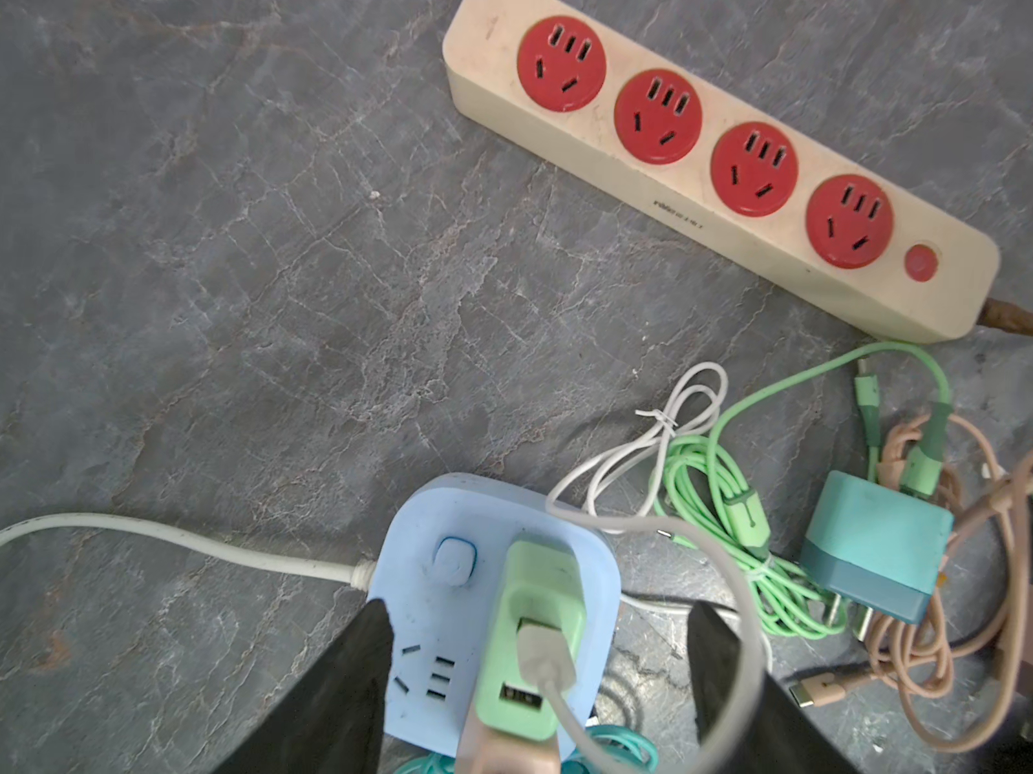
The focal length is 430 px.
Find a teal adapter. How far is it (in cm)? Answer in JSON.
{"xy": [877, 541], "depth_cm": 17.0}
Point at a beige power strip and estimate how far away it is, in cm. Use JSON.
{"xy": [715, 167], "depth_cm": 17.7}
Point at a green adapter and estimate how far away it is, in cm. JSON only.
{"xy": [540, 602], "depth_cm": 12.5}
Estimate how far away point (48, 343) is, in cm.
19.6
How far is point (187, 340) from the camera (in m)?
0.20
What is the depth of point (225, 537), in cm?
19.6
